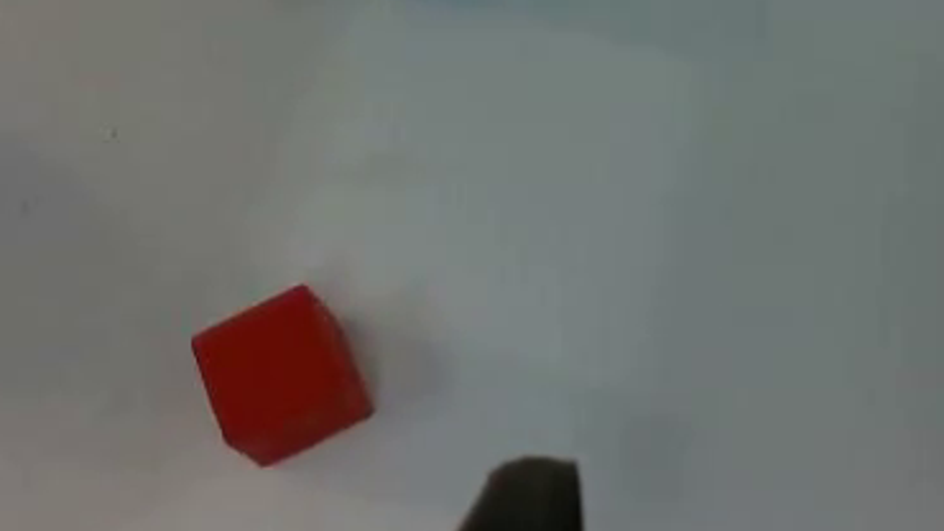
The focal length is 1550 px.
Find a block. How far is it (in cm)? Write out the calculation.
Pixel: (279, 371)
Edges: (245, 310), (312, 445)
Size in pixels = √((312 - 245)² + (445 - 310)²) = 151 px
Actual size ≈ 3.7 cm
Distance = focal length · actual size / size in pixels = 1550 · 3.7 / 151 = 38.0 cm
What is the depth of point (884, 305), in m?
0.383
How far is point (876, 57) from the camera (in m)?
0.407
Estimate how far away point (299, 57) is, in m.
0.420
